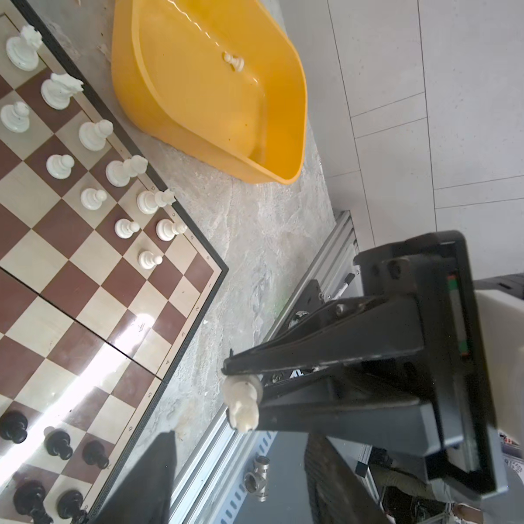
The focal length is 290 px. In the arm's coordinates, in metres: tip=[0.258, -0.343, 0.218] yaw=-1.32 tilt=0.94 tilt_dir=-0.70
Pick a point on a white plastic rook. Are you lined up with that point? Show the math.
White plastic rook: pixel (242, 402)
Going straight down, the gripper lands at: (46, 355)
Gap right in the picture ≈ 0.015 m
Gap up in the picture ≈ 0.006 m (measured parallel to the ground, though from here the point appears below the landing spot)
Picture right, in the arm's axes = (cos(yaw), sin(yaw)) = (cos(-1.32), sin(-1.32)) = (0.248, -0.969)
Picture up, in the arm's axes = (-sin(yaw), cos(yaw)) = (0.969, 0.248)
Move = gap right * picture right + gap up * picture up = 0.015 * (0.248, -0.969) + 0.006 * (0.969, 0.248) = (0.010, -0.013) m
Target = tip + move = (0.258, -0.343) + (0.010, -0.013) = (0.268, -0.356) m
Distance to move = sqrt(0.010^2 + (-0.013)^2) = 0.016 m
Lined up (within 0.02 m)? 0.016 < 0.02, so yes
